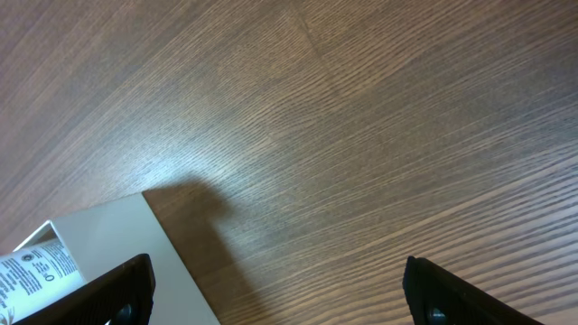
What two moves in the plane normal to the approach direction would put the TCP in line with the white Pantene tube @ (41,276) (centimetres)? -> 20.3 to the left, then 11.5 down
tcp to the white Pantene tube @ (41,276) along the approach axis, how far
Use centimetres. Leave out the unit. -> 10.5
